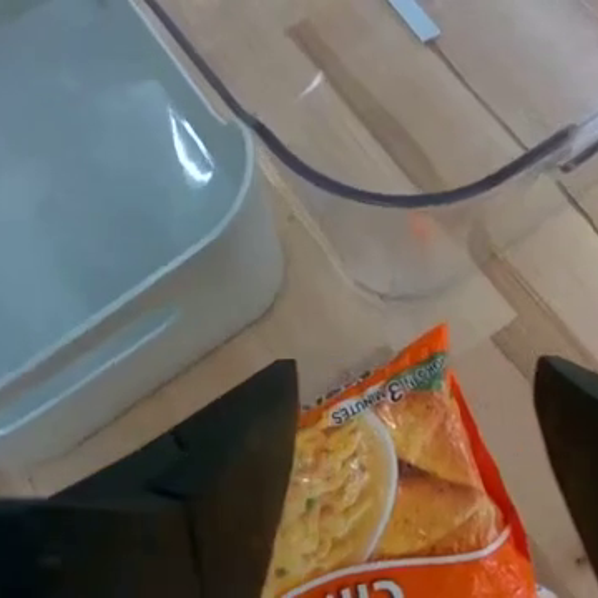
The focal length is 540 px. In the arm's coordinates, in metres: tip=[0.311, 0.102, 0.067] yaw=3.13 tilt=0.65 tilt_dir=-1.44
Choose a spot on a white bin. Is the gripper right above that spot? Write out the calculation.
White bin: pixel (15, 216)
Spot straight below the gripper: (431, 410)
Gap right in the image ≈ -0.162 m
Gap up in the image ≈ 0.077 m
Image right, in the arm's axes = (cos(yaw), sin(yaw)) = (cos(3.13), sin(3.13)) = (-1.000, 0.012)
Image up, in the arm's axes = (-sin(yaw), cos(yaw)) = (-0.012, -1.000)
Move = gap right × image right + gap up × image up = -0.162 × (-1.000, 0.012) + 0.077 × (-0.012, -1.000) = (0.161, -0.079) m
Goal = tip + move = (0.311, 0.102) + (0.161, -0.079) = (0.472, 0.023) m
Length of the move = √(0.161² + (-0.079)²) = 0.179 m
Lined up (within 0.02 m)? 0.179 ≥ 0.02, so no
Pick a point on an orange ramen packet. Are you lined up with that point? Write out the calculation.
Orange ramen packet: pixel (389, 497)
Spot straight below the gripper: (431, 410)
Gap right in the image ≈ -0.012 m
Gap up in the image ≈ -0.023 m
Image right, in the arm's axes = (cos(yaw), sin(yaw)) = (cos(3.13), sin(3.13)) = (-1.000, 0.012)
Image up, in the arm's axes = (-sin(yaw), cos(yaw)) = (-0.012, -1.000)
Move = gap right × image right + gap up × image up = -0.012 × (-1.000, 0.012) + (-0.023) × (-0.012, -1.000) = (0.012, 0.023) m
Goal = tip + move = (0.311, 0.102) + (0.012, 0.023) = (0.323, 0.125) m
Length of the move = √(0.012² + 0.023²) = 0.026 m
Lined up (within 0.02 m)? 0.026 ≥ 0.02, so no
